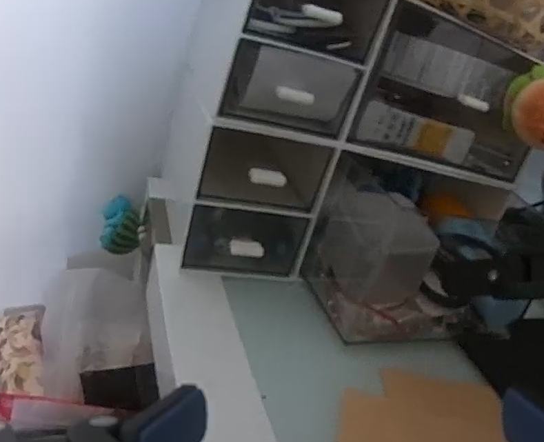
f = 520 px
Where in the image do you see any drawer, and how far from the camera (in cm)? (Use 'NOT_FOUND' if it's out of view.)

(378, 266), 26.1 cm

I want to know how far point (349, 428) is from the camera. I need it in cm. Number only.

21.8

